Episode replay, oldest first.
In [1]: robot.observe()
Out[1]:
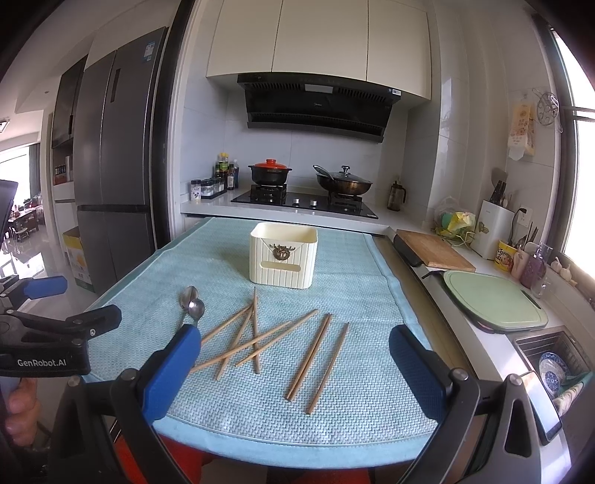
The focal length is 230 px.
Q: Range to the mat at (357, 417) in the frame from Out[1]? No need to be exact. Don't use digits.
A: Twenty-seven centimetres
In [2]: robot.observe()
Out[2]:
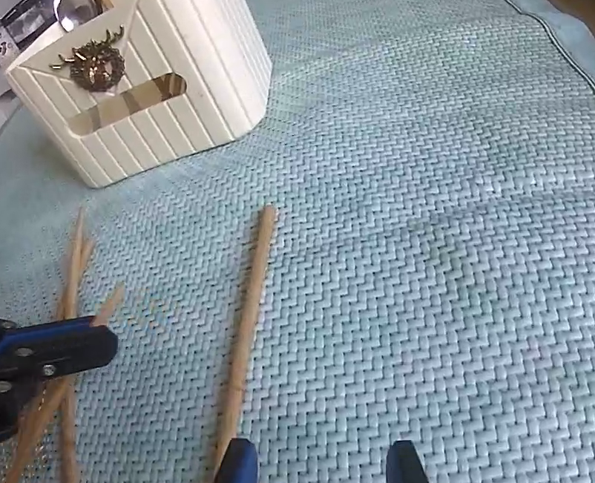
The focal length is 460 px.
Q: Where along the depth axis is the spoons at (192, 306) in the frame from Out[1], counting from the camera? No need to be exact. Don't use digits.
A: Forty-four centimetres
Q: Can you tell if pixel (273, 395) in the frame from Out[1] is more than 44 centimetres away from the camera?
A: No
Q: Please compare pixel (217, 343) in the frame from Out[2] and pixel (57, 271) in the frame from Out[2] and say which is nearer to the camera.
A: Pixel (217, 343) in the frame from Out[2]
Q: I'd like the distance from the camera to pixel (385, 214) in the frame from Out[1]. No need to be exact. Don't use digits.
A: One hundred twenty-three centimetres
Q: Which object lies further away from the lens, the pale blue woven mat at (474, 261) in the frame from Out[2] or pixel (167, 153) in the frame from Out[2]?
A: Pixel (167, 153) in the frame from Out[2]
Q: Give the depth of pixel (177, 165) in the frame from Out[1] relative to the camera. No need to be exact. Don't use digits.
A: Ninety-four centimetres
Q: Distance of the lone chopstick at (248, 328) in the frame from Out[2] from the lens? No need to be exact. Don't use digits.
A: Twenty-one centimetres
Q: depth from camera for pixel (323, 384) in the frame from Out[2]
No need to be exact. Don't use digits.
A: Eighteen centimetres
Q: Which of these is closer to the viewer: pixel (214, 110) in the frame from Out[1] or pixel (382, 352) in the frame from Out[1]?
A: Pixel (382, 352) in the frame from Out[1]
